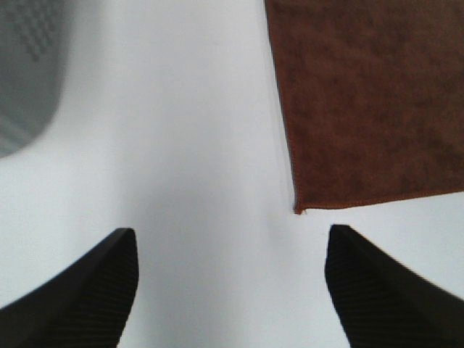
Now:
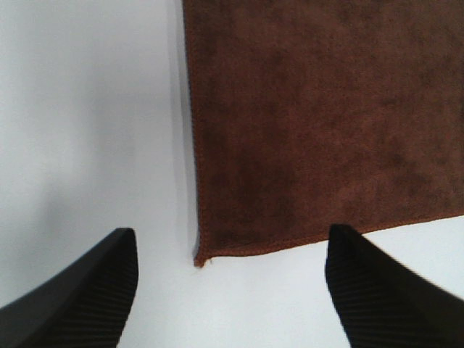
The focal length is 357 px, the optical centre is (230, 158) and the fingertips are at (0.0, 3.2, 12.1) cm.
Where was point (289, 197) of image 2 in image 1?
[356, 170]
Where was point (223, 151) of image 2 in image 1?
[306, 138]
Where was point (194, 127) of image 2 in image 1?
[286, 125]
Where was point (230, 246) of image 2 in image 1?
[318, 201]
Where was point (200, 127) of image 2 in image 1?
[289, 124]
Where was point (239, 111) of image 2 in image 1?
[313, 113]
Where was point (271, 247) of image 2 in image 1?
[348, 204]
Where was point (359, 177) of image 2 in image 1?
[407, 156]
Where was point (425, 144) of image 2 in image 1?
[457, 131]
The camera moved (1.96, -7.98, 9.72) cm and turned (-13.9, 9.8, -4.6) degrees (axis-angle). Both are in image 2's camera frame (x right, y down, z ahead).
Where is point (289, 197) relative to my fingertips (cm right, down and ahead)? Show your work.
Same point in image 1: (356, 170)
Lens distortion: small
Without the rotation = (356, 170) rotated by (13.9, -9.8, 4.6) degrees = (294, 91)
Disparity in y = 91 − 197 = -106 px
Pixels from centre = 91 − 158 = -67 px
Depth = (focal length × move down − pixels from centre × move ahead) / disparity = (357 × (-7.98) − (-67) × 9.72) / (-106) = (-2848.86 − (-651.24)) / (-106) = -2197.62 / (-106) = 20.7 cm
Right of the camera = (x − centre x) × depth / focal length = (289 − 230) × 20.7 / 357 = 3.4 cm
Down from the camera = (y − centre y) × depth / focal length = (197 − 158) × 20.7 / 357 = 2.3 cm
From the fingertips = (right, down, depth) − fingertips = (3.4, 2.3, 20.7) − (0.0, 3.2, 12.1) = (3.4, -0.9, 8.6) cm
Would the fingertips close on that exact spot? no
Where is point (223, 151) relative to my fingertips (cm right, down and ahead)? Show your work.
Same point in image 1: (306, 138)
Lens distortion: small
Without the rotation = (306, 138) rotated by (13.9, -9.8, 4.6) degrees = (250, 53)
Disparity in y = 53 − 151 = -98 px
Pixels from centre = 53 − 158 = -105 px
Depth = (focal length × move down − pixels from centre × move ahead) / disparity = (357 × (-7.98) − (-105) × 9.72) / (-98) = (-2848.86 − (-1020.6)) / (-98) = -1828.26 / (-98) = 18.7 cm
Right of the camera = (x − centre x) × depth / focal length = (223 − 230) × 18.7 / 357 = -0.4 cm
Down from the camera = (y − centre y) × depth / focal length = (151 − 158) × 18.7 / 357 = -0.4 cm
From the fingertips = (right, down, depth) − fingertips = (-0.4, -0.4, 18.7) − (0.0, 3.2, 12.1) = (-0.4, -3.6, 6.6) cm
Would the fingertips close on that exact spot? no
